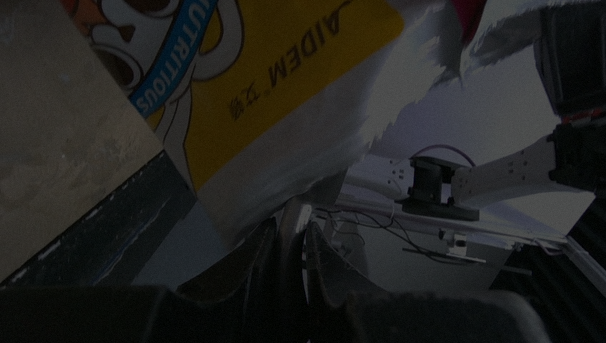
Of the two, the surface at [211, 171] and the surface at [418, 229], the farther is the surface at [418, 229].
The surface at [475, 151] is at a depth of 0.750 m.
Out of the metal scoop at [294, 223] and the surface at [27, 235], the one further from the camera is the surface at [27, 235].
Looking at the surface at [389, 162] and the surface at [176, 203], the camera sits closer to the surface at [176, 203].
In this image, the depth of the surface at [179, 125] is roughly 0.121 m.
